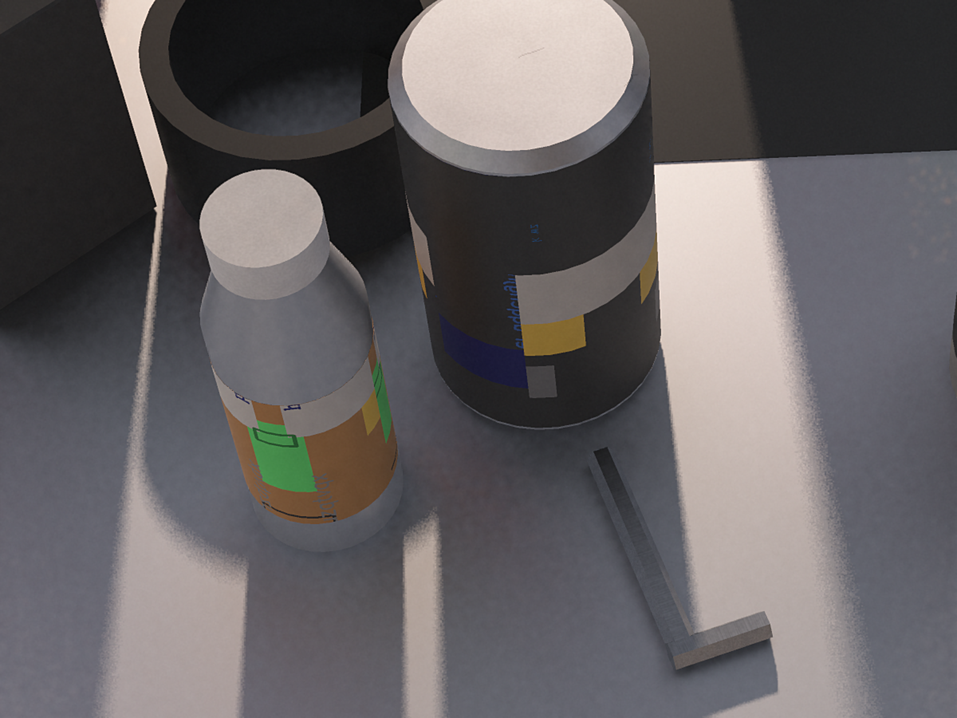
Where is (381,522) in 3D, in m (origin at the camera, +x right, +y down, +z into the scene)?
(-0.027, 0.045, 0.706)

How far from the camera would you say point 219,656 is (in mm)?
689

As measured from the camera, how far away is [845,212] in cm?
75.7

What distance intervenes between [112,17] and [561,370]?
0.22 meters

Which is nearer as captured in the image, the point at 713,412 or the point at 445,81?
the point at 445,81

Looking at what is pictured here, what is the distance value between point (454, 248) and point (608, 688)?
0.12 meters

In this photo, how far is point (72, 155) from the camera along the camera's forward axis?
739 mm

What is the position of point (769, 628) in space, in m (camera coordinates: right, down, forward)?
(0.076, 0.071, 0.673)

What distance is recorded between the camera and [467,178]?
0.63m

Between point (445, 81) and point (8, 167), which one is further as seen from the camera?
point (8, 167)

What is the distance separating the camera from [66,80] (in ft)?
2.35

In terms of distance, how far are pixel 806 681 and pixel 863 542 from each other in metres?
0.04

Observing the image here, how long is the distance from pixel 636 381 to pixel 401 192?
0.09 metres

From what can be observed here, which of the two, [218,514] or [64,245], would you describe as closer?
[218,514]

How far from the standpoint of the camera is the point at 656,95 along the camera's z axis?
788 millimetres

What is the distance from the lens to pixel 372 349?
656 mm

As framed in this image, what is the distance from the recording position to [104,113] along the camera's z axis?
73.7cm
